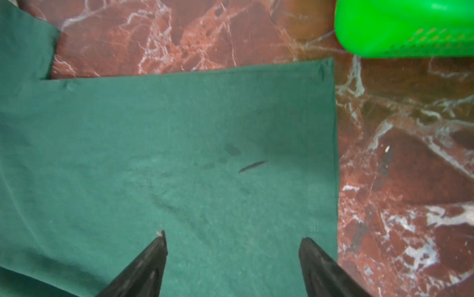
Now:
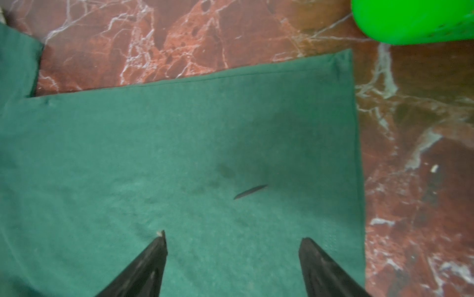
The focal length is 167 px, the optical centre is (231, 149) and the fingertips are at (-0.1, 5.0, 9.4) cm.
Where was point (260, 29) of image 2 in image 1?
[263, 35]
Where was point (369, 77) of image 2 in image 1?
[346, 79]
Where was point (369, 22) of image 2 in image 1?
[347, 38]
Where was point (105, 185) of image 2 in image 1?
[122, 162]
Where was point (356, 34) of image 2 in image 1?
[337, 46]
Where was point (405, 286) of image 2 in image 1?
[365, 234]
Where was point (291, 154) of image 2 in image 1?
[285, 137]
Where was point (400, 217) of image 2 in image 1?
[363, 184]
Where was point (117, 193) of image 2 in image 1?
[134, 168]
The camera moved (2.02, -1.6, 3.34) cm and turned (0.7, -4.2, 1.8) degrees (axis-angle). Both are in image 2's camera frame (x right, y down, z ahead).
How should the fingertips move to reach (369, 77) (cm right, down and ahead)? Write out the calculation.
In image 1: (346, 79)
Lens distortion: small
Without the rotation = (346, 79) rotated by (-0.7, 4.2, -1.8) degrees = (362, 74)
Shift in x = 362 - 369 = -7 px, too small to triangulate
Depth ≈ 12.8 cm
Right of the camera ≈ 10.7 cm
Down from the camera ≈ -5.2 cm
Offset = (right, down, depth) - fingertips = (10.7, -5.2, 12.8) - (-0.1, 5.0, 9.4) = (10.8, -10.2, 3.4) cm
Between the fingers? no
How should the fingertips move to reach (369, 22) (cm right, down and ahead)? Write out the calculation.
In image 1: (347, 38)
Lens distortion: small, but non-square pixels can throw off triangulation
Depth ≈ 11.2 cm
Right of the camera ≈ 9.3 cm
Down from the camera ≈ -8.0 cm
Offset = (right, down, depth) - fingertips = (9.3, -8.0, 11.2) - (-0.1, 5.0, 9.4) = (9.4, -13.0, 1.8) cm
Between the fingers? no
